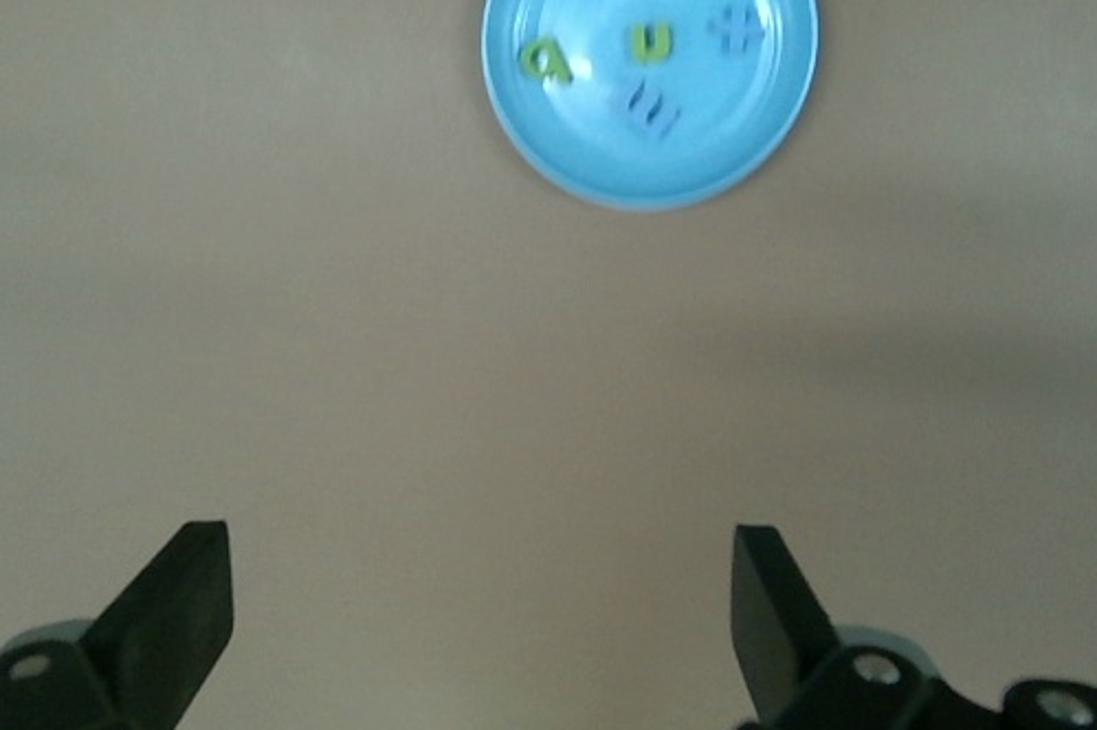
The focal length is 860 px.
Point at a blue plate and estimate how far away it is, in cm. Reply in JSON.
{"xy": [561, 144], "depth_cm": 53.8}
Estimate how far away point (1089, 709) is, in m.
0.094
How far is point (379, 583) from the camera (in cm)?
61.0
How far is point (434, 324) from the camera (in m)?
0.578
